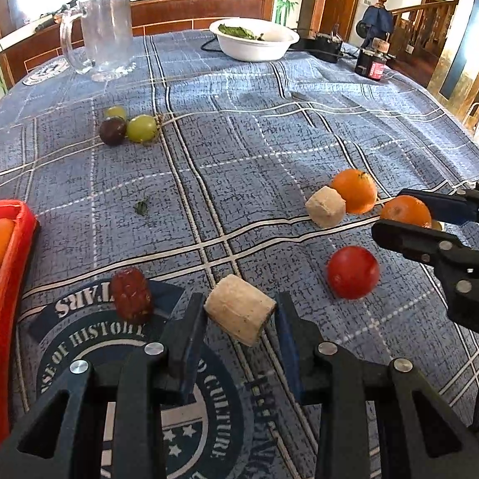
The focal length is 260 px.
If you cut the photo vertically between the dark red date and the pale banana chunk, would the pale banana chunk be on the left-hand piece?
no

Sorting items by how far they are from the camera, closest first, does the pale banana chunk come after the dark plum?
no

After exchanging the positions of the dark plum and the pale banana chunk, would the camera see the pale banana chunk as the more distant of the two?
yes

To drag the pale banana chunk away from the dark plum, should I pull it leftward in the picture?
no

